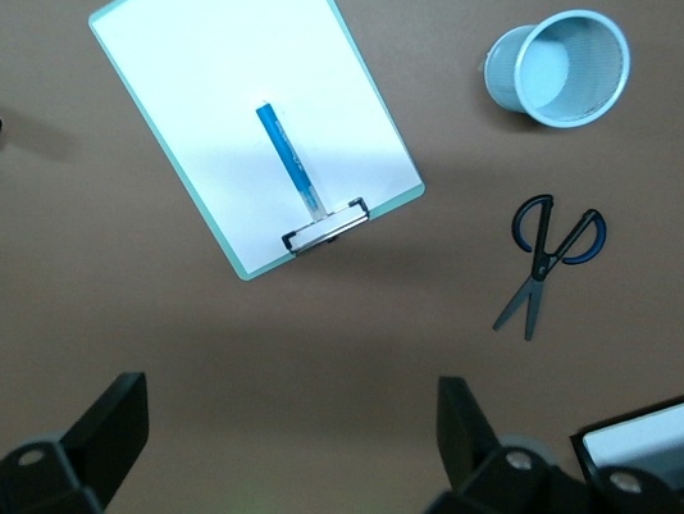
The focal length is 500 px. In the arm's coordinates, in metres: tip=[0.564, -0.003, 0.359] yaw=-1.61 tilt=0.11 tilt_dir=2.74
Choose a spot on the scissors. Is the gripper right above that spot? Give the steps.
Scissors: pixel (545, 260)
Spot straight below the gripper: (328, 191)
Gap right in the image ≈ 0.227 m
Gap up in the image ≈ -0.076 m
Image right, in the arm's axes = (cos(yaw), sin(yaw)) = (cos(-1.61), sin(-1.61)) = (-0.039, -0.999)
Image up, in the arm's axes = (-sin(yaw), cos(yaw)) = (0.999, -0.039)
Move = gap right × image right + gap up × image up = 0.227 × (-0.039, -0.999) + (-0.076) × (0.999, -0.039) = (-0.085, -0.224) m
Goal = tip + move = (0.564, -0.003) + (-0.085, -0.224) = (0.479, -0.227) m
Length of the move = √((-0.085)² + (-0.224)²) = 0.240 m
Lined up (within 0.02 m)? 0.240 ≥ 0.02, so no
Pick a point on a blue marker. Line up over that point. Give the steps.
Blue marker: pixel (265, 113)
Spot straight below the gripper: (328, 191)
Gap right in the image ≈ -0.060 m
Gap up in the image ≈ 0.081 m
Image right, in the arm's axes = (cos(yaw), sin(yaw)) = (cos(-1.61), sin(-1.61)) = (-0.039, -0.999)
Image up, in the arm's axes = (-sin(yaw), cos(yaw)) = (0.999, -0.039)
Move = gap right × image right + gap up × image up = -0.060 × (-0.039, -0.999) + 0.081 × (0.999, -0.039) = (0.083, 0.057) m
Goal = tip + move = (0.564, -0.003) + (0.083, 0.057) = (0.647, 0.054) m
Length of the move = √(0.083² + 0.057²) = 0.101 m
Lined up before moving (within 0.02 m)? 0.101 ≥ 0.02, so no
